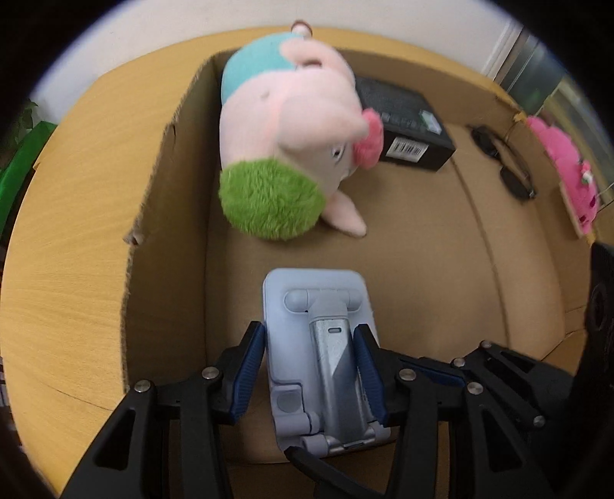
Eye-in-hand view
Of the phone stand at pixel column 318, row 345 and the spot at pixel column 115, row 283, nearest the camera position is the phone stand at pixel column 318, row 345.
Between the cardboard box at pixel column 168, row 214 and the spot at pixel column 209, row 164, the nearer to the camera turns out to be the cardboard box at pixel column 168, row 214.
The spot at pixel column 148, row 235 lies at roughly 8.6cm from the camera.
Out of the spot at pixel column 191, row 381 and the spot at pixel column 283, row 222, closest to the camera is the spot at pixel column 191, row 381.
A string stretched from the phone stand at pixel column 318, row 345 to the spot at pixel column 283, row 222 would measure 6.5cm.
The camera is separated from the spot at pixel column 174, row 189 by 10.8cm.
